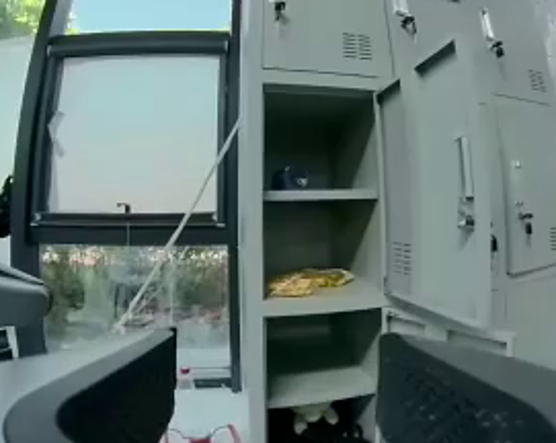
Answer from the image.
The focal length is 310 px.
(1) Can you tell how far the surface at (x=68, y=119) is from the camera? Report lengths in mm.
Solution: 1174 millimeters
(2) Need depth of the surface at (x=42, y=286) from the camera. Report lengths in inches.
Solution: 7.2 inches
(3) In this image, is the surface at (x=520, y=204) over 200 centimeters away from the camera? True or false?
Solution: False
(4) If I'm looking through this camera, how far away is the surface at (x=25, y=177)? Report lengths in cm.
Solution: 107.4 centimeters
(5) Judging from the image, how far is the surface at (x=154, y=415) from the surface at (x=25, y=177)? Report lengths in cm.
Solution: 143.6 centimeters
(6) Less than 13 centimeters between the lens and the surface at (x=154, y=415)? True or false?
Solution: True
